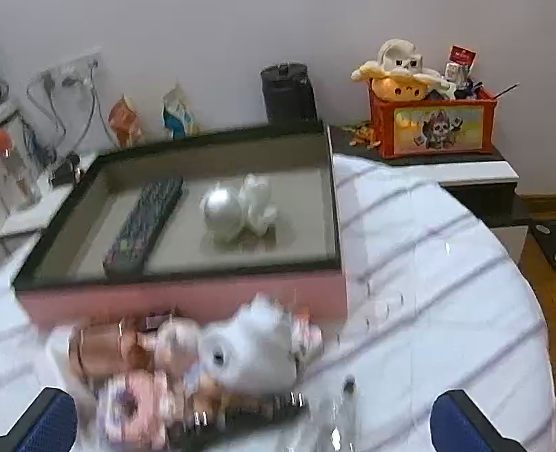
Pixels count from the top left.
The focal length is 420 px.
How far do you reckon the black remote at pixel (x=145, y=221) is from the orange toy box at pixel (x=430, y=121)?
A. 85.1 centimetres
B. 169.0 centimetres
A

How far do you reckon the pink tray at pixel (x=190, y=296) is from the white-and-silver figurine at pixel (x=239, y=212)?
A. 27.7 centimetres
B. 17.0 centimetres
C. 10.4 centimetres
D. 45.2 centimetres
C

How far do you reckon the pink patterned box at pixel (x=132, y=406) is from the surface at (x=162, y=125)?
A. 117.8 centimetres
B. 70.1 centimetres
A

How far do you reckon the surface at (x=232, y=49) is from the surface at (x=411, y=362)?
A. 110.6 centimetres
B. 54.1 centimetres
A

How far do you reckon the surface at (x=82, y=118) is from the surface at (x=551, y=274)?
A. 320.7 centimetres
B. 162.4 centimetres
B

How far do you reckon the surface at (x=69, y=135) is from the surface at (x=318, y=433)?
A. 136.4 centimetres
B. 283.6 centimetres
A

